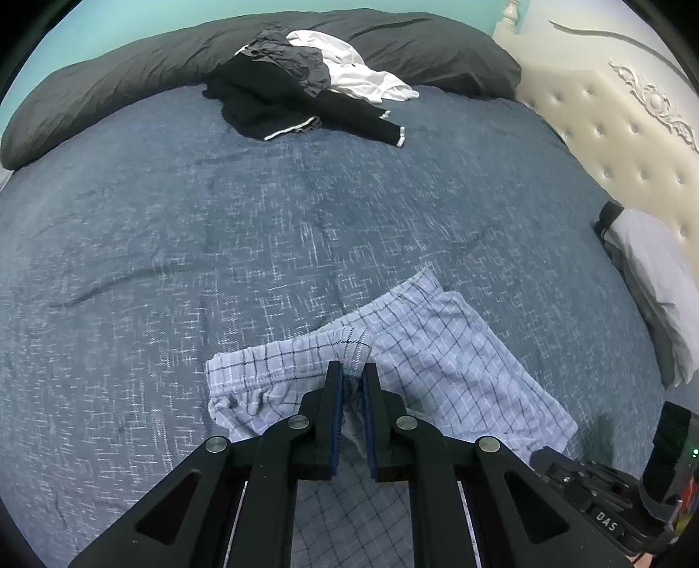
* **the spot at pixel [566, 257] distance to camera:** 12 inches
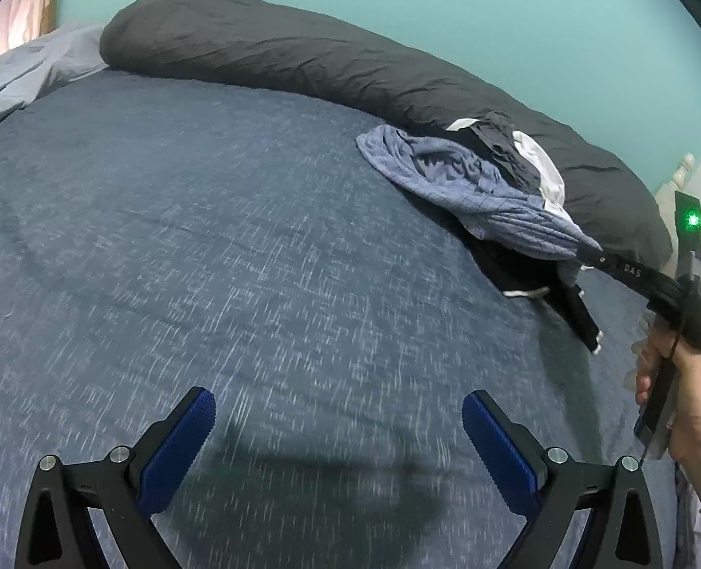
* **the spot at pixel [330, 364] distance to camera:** 8 inches
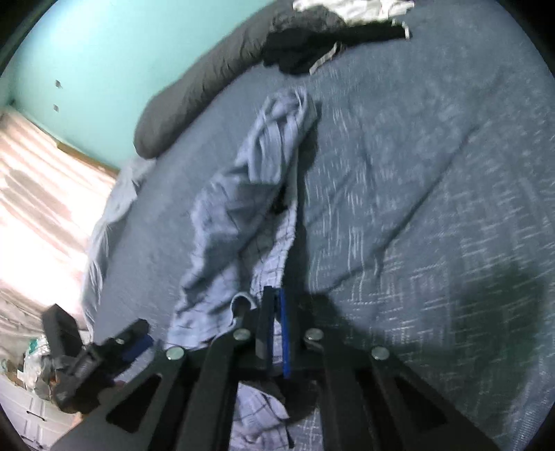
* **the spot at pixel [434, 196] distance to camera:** 4 inches
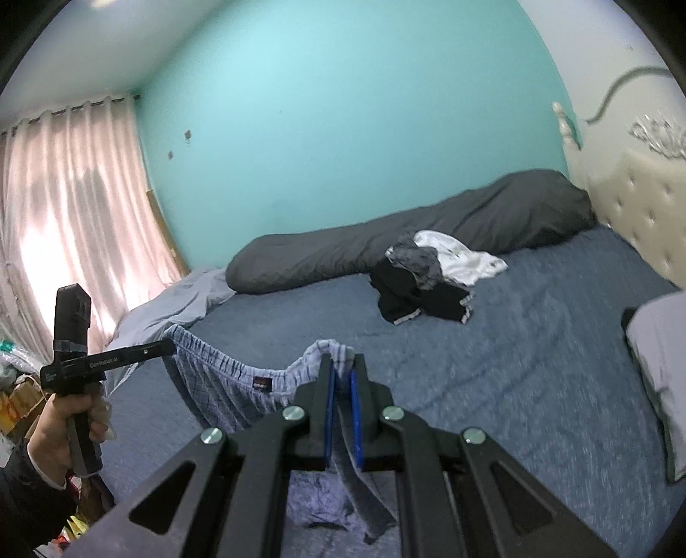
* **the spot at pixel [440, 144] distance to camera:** 40 inches
